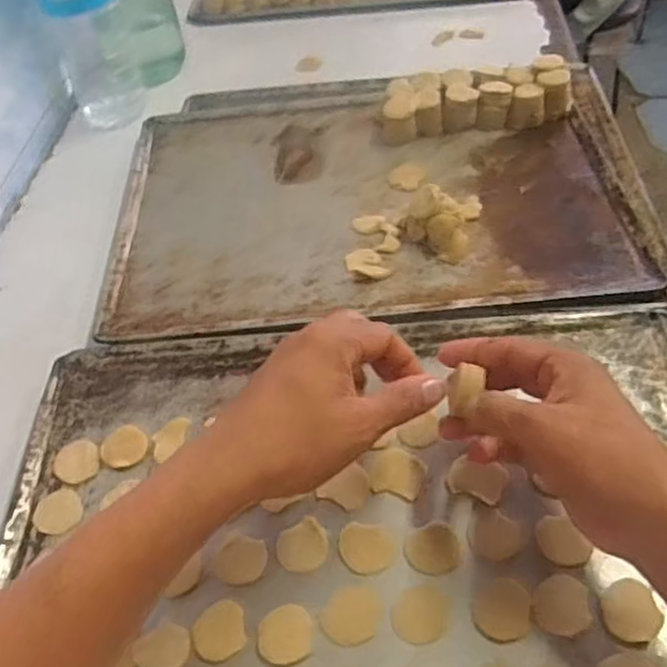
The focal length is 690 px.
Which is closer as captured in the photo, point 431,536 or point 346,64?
point 431,536

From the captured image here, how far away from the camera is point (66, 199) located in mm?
718

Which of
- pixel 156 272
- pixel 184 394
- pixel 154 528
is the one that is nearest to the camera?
pixel 154 528

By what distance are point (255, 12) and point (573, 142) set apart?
1.699 ft

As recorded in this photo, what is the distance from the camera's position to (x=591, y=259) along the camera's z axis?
0.57 m

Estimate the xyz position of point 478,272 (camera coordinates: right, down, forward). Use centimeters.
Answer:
(11.8, -5.0, 56.4)

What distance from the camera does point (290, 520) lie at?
43.7 centimetres

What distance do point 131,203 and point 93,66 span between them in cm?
33.3

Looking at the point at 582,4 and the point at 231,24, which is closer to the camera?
the point at 231,24

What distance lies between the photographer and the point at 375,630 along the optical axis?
390 millimetres

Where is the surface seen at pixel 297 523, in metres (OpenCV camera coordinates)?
(-0.023, 0.120, 0.436)

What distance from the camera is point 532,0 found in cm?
90.4

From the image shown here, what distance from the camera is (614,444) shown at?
0.33 meters

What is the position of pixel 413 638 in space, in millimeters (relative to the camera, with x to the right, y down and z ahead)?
(44, 169, 386)

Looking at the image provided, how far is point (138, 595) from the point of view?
1.043ft

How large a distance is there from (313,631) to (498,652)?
10.2 centimetres

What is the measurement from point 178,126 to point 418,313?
1.249 ft

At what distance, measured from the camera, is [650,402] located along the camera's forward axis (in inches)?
18.31

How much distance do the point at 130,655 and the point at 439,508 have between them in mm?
200

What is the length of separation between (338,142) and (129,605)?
52.5 cm

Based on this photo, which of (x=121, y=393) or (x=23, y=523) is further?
(x=121, y=393)

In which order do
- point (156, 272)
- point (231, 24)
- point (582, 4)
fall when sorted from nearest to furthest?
1. point (156, 272)
2. point (231, 24)
3. point (582, 4)

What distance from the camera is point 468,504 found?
432mm
